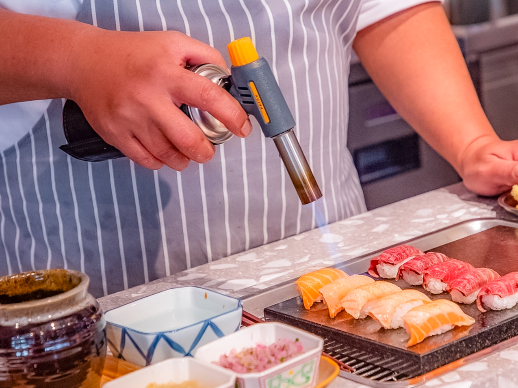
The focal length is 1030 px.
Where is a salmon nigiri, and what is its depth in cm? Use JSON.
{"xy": [434, 320], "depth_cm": 96.0}
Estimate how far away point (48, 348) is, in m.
0.856
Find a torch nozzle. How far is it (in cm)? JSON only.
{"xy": [297, 167], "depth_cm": 102.5}
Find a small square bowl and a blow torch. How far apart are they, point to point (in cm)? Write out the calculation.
Small square bowl: pixel (170, 323), depth ~ 99.9 cm
Blow torch: pixel (245, 92), depth ~ 99.7 cm
Difference across the image ~ 23.7 cm
Depth difference = 99.9 - 99.7 = 0.2 cm
Distance = sqrt(difference across the image**2 + depth difference**2) = sqrt(23.7**2 + 0.2**2) = 23.7 cm
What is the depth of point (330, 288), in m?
1.065
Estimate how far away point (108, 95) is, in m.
1.058
